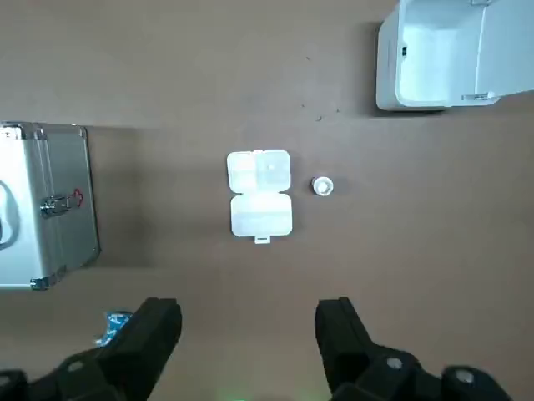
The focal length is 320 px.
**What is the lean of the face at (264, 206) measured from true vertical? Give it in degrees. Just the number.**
87

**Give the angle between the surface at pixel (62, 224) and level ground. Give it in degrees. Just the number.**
89

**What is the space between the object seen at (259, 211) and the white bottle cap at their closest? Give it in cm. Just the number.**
3.9

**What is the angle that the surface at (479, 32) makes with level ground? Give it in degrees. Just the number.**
84

